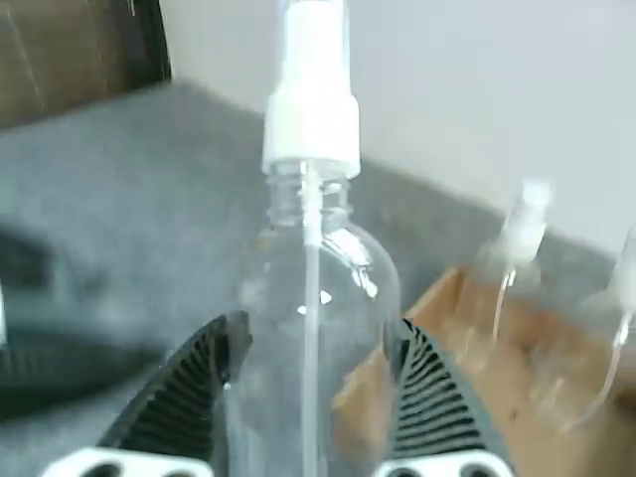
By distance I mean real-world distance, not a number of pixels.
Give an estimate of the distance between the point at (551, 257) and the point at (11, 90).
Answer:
Approximately 25.8 in.
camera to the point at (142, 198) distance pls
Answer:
Approximately 18.2 in.
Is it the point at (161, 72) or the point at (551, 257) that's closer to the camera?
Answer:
The point at (551, 257).
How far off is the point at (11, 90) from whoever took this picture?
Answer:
Approximately 22.2 in.
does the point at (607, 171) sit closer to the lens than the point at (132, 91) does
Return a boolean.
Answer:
True
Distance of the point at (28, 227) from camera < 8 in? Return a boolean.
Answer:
False
